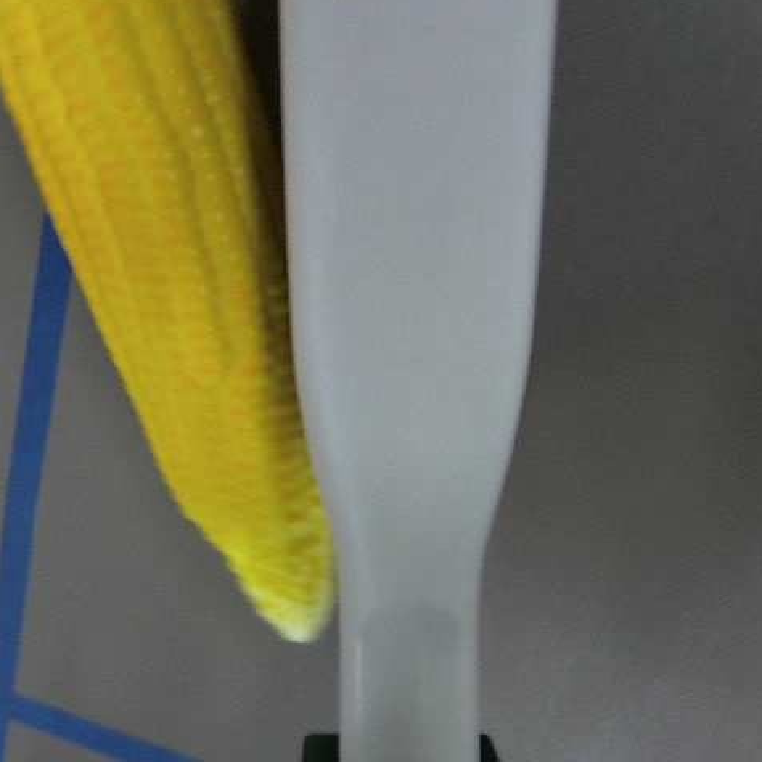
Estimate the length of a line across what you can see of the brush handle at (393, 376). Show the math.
Real size ~ 3.4 cm
Endpoints: (298, 376), (524, 376)
Size in the image = 524 - 298 = 226 px
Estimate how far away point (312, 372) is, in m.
0.110
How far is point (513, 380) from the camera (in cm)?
11.0
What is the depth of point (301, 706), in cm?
21.0
